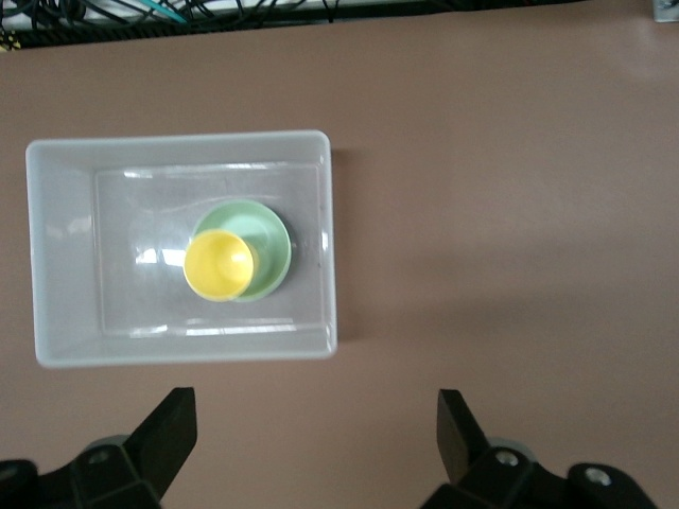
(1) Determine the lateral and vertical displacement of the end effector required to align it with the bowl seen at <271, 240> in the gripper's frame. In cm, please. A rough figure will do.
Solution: 8 centimeters left; 5 centimeters up.
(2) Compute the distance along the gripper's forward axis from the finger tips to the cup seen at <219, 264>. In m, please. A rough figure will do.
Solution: Roughly 0.30 meters.
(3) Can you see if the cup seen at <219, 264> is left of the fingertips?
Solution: Yep.
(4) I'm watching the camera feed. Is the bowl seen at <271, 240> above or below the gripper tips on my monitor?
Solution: Above.
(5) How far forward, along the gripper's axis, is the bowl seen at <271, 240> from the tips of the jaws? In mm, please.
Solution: Roughly 377 millimeters.
